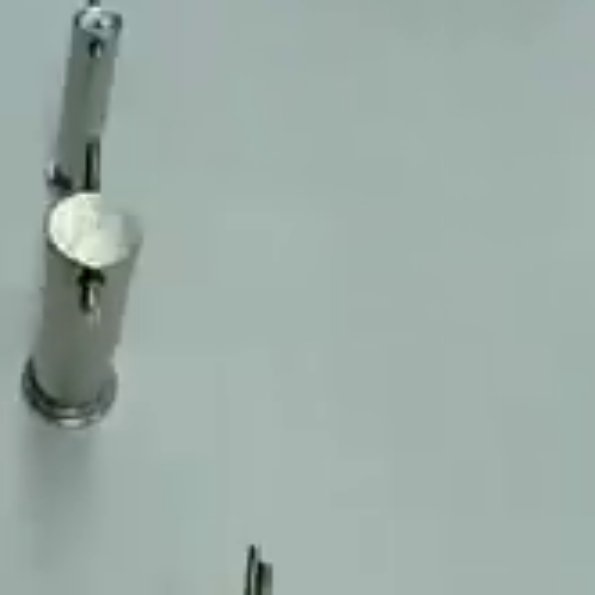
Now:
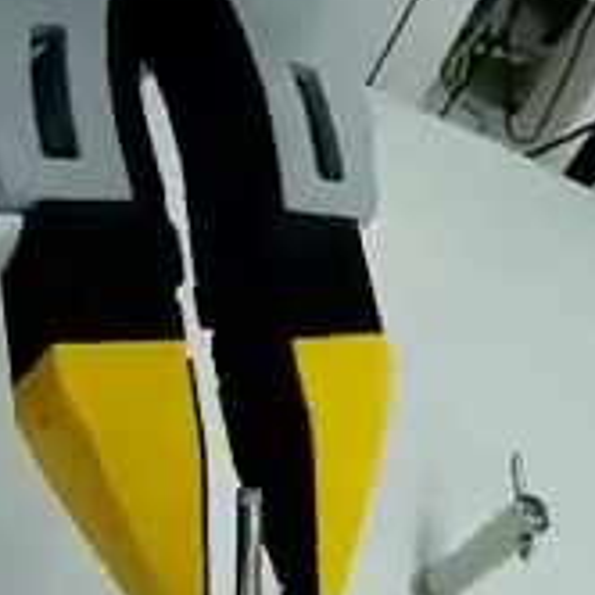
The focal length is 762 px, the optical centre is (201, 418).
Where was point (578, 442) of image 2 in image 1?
[272, 34]
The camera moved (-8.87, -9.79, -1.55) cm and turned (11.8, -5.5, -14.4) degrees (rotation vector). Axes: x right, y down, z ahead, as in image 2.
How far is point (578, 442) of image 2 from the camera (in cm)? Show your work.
Match in image 1: (272, 34)
Lens distortion: too large to triangulate
Depth ≈ 33.5 cm
